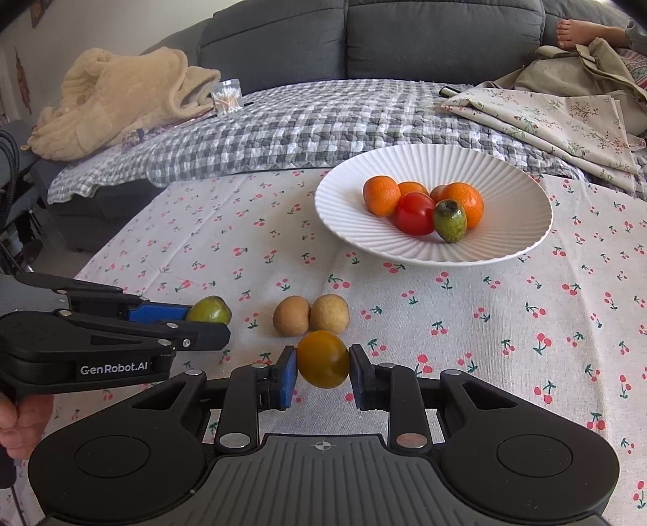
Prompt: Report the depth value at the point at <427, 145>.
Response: 32.0 cm

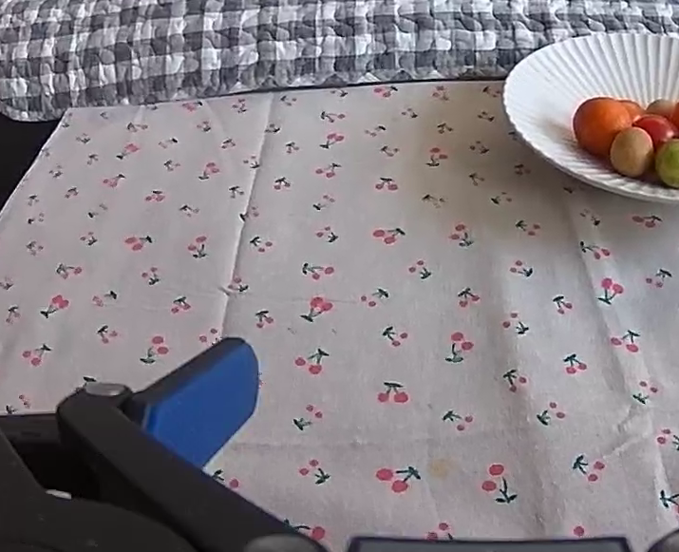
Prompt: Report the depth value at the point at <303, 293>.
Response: 38.7 cm

